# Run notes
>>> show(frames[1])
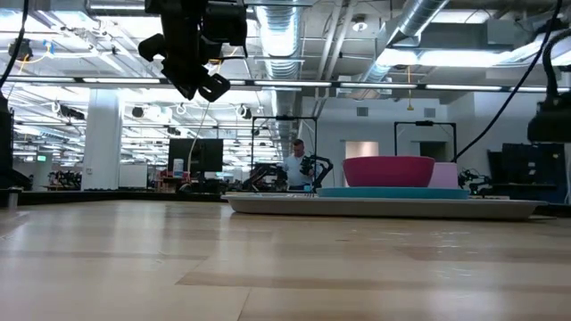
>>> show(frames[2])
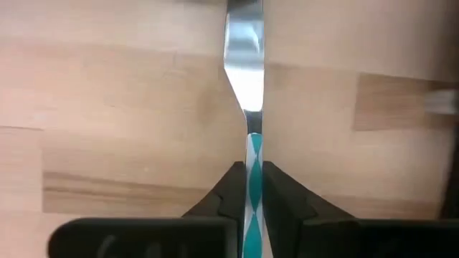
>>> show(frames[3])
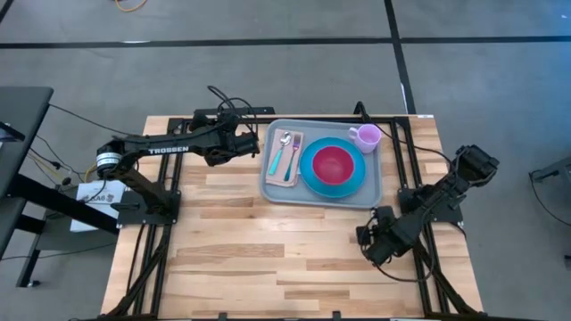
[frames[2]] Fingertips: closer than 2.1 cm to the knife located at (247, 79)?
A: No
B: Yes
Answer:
A
